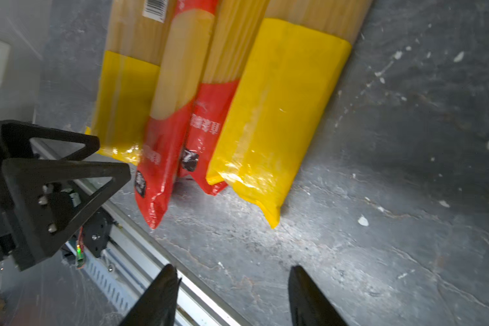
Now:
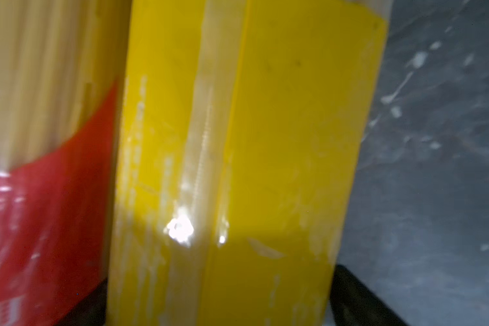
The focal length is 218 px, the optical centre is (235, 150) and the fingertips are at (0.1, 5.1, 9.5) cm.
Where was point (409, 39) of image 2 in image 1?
[393, 45]
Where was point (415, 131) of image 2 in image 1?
[392, 90]
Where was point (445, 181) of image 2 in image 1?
[408, 118]
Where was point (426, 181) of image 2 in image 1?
[396, 116]
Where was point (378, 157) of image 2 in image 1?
[369, 102]
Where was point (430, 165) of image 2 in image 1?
[400, 109]
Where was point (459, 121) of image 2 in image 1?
[420, 86]
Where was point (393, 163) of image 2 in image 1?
[377, 106]
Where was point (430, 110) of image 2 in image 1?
[402, 80]
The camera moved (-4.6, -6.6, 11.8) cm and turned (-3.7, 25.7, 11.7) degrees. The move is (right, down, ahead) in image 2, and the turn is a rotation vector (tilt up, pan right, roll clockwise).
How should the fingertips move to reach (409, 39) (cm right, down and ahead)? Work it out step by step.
Same point in image 1: (393, 45)
Lens distortion: small
Without the rotation = (393, 45) rotated by (3.7, -25.7, -11.7) degrees = (257, 29)
Shift in x = 257 - 409 = -152 px
Pixels from centre = 257 - 235 = 22 px
Depth = (focal length × move right - pixels from centre × move ahead) / shift = (218 × (-4.6) - 22 × 11.8) / (-152) = (-1002.8 - 259.6) / (-152) = -1262.4 / (-152) = 8.3 cm
Right of the camera ≈ 6.6 cm
Down from the camera ≈ -3.9 cm
From the fingertips = (right, down, depth) - fingertips = (6.6, -3.9, 8.3) - (0.1, 5.1, 9.5) = (6.5, -9.0, -1.2) cm
Is that point where the fingertips would close? no
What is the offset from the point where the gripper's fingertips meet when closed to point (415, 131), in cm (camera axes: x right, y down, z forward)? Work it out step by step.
Same point in image 1: (392, 90)
Lens distortion: small
Without the rotation = (392, 90) rotated by (3.7, -25.7, -11.7) degrees = (262, 69)
Shift in x = 262 - 415 = -153 px
Pixels from centre = 262 - 235 = 27 px
Depth = (focal length × move right - pixels from centre × move ahead) / shift = (218 × (-4.6) - 27 × 11.8) / (-153) = (-1002.8 - 318.6) / (-153) = -1321.4 / (-153) = 8.6 cm
Right of the camera = (x - centre x) × depth / focal length = (415 - 235) × 8.6 / 218 = 7.1 cm
Down from the camera = (y - centre y) × depth / focal length = (131 - 150) × 8.6 / 218 = -0.7 cm
From the fingertips = (right, down, depth) - fingertips = (7.1, -0.7, 8.6) - (0.1, 5.1, 9.5) = (7.0, -5.8, -0.9) cm
Is that point where the fingertips would close? no
